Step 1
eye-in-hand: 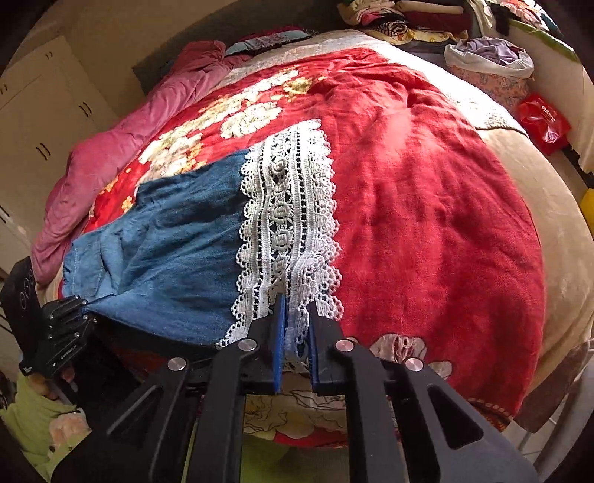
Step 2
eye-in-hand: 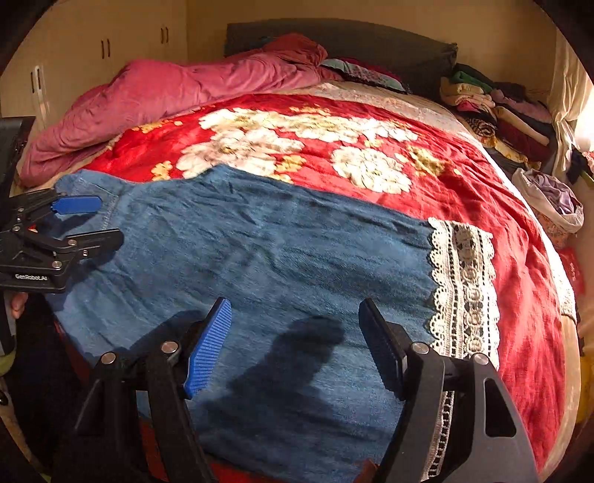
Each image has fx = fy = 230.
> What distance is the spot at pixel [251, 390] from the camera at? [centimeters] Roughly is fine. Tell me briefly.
Approximately 10 centimeters.
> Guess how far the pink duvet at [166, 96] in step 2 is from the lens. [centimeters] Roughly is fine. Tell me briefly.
The pink duvet at [166, 96] in step 2 sits about 43 centimeters away.
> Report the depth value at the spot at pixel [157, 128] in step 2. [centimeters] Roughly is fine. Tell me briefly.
Roughly 38 centimeters.
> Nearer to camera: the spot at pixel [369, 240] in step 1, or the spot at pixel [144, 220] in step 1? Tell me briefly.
The spot at pixel [369, 240] in step 1 is closer.
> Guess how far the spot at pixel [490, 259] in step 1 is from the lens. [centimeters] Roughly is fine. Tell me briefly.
11 centimeters from the camera.
